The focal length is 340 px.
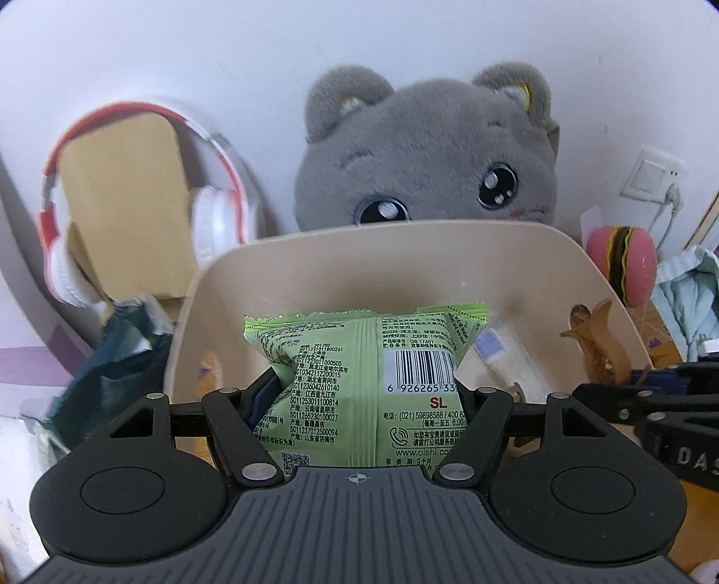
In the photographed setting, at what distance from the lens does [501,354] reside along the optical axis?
0.947 feet

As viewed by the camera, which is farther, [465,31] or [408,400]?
[465,31]

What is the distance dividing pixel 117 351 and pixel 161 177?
15.2 cm

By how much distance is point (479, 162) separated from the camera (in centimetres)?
24.7

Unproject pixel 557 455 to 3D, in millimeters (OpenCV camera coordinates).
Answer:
(45, 36, 60)

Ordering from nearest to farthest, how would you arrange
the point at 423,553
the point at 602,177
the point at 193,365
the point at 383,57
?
1. the point at 423,553
2. the point at 193,365
3. the point at 383,57
4. the point at 602,177

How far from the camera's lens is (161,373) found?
0.263 metres

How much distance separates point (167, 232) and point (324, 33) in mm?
218

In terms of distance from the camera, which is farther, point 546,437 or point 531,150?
point 531,150

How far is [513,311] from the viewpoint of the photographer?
309mm

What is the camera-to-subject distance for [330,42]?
21.3 cm

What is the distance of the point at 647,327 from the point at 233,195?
411 millimetres

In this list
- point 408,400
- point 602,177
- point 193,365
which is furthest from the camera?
point 602,177

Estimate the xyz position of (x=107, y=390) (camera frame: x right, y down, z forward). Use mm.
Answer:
(-215, 83, 223)

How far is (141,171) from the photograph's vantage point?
23.2cm

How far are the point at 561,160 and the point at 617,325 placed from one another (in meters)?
0.221

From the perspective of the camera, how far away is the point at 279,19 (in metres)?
0.191

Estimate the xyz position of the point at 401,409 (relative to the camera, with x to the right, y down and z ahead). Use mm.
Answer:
(14, 36, 101)

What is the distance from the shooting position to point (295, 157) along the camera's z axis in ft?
0.935

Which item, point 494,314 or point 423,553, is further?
point 494,314

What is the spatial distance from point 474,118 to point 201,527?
0.287m

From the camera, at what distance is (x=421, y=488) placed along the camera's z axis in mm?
57

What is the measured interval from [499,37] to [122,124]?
332mm
